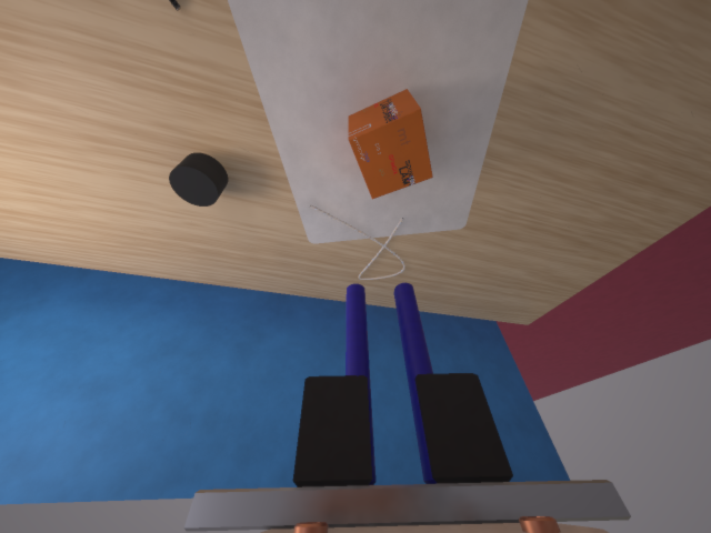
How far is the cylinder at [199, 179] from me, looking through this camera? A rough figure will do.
33 centimeters
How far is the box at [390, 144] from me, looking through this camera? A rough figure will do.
26 centimeters
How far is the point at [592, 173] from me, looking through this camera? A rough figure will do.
38 centimeters
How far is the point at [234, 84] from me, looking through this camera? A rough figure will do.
29 centimeters
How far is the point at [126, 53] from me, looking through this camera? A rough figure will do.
26 centimeters
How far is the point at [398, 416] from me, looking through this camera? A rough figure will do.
57 centimeters
